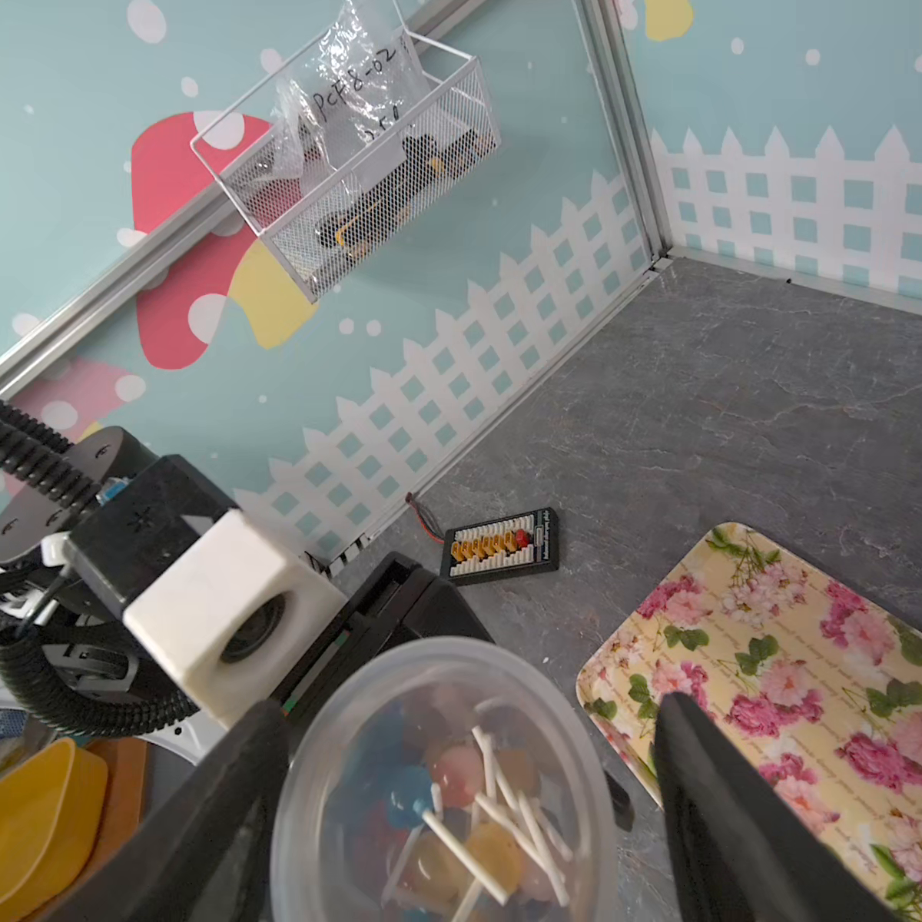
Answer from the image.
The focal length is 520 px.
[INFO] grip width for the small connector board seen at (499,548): 2.7 inches
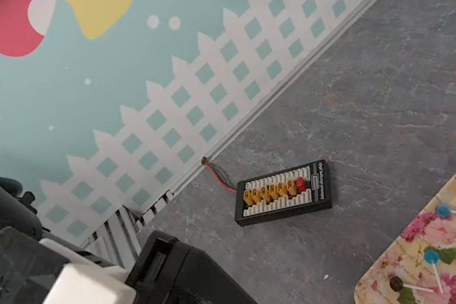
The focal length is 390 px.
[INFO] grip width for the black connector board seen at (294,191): 2.7 inches
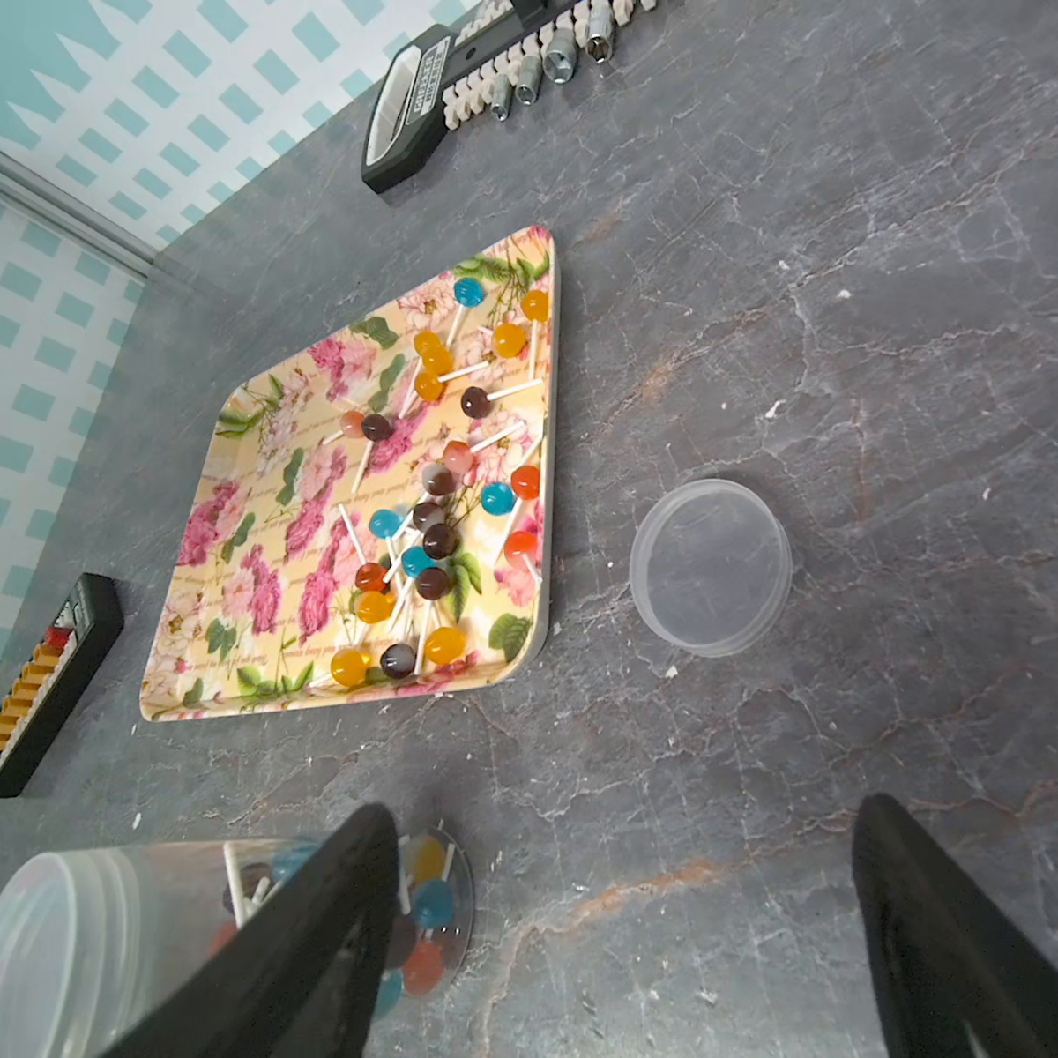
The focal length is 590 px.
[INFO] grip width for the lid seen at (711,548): 2.3 inches
